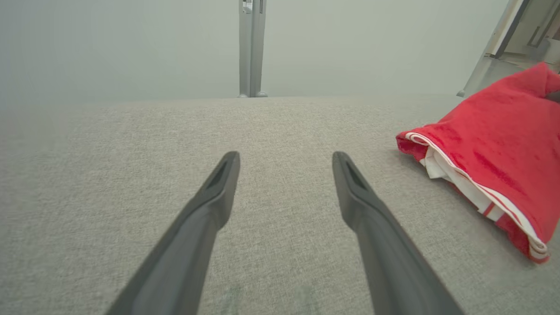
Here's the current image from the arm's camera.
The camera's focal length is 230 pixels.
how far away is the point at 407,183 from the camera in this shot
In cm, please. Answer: about 24.8 cm
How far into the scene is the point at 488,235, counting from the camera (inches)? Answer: about 8.2 in
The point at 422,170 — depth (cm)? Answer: about 26.7 cm
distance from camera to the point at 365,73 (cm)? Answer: about 80.7 cm
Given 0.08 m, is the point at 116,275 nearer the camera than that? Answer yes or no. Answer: no
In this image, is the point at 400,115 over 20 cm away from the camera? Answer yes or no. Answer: yes
